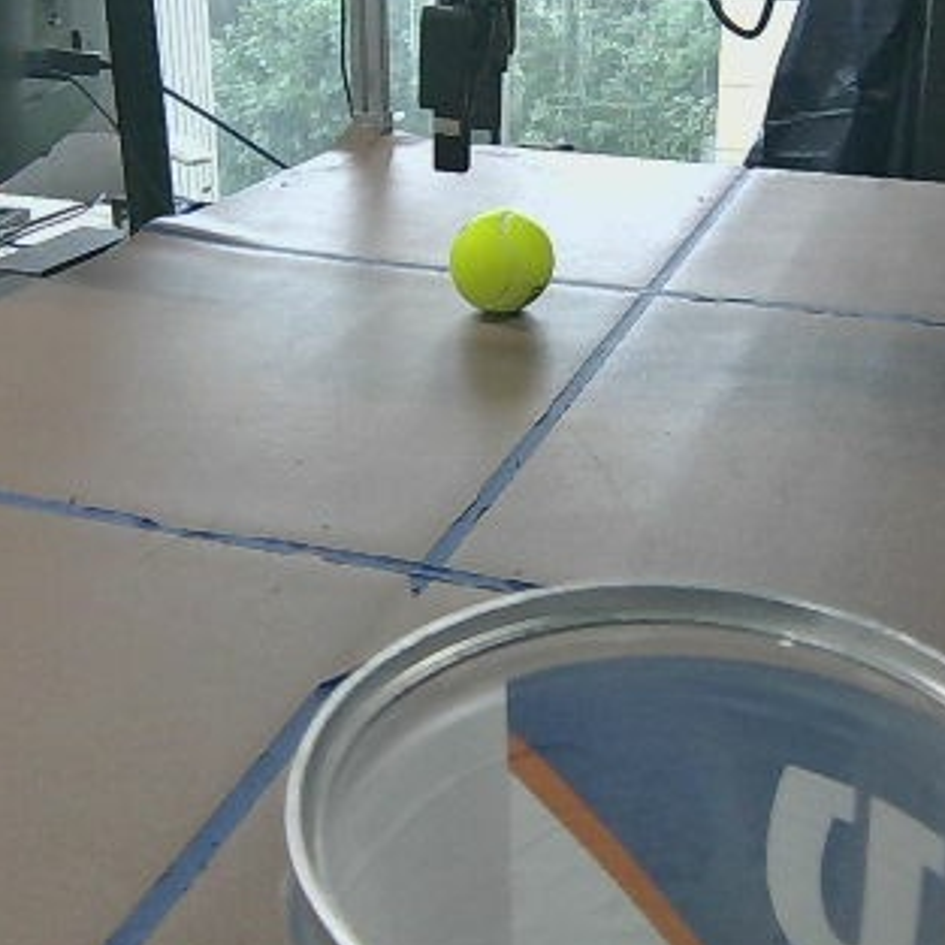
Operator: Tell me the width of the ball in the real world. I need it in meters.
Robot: 0.068 m
